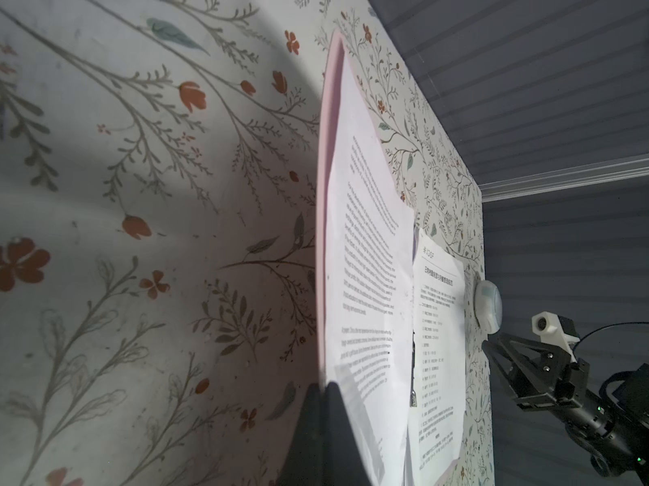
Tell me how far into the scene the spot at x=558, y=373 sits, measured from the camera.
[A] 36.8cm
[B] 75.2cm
A
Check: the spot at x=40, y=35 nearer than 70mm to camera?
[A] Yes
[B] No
B
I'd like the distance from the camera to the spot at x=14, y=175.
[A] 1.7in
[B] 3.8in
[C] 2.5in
B
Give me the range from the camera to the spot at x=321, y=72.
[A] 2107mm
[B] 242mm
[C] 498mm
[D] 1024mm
B
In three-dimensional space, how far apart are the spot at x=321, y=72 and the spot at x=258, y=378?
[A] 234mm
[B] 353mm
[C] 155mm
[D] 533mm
A
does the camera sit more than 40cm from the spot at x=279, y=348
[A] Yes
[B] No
B
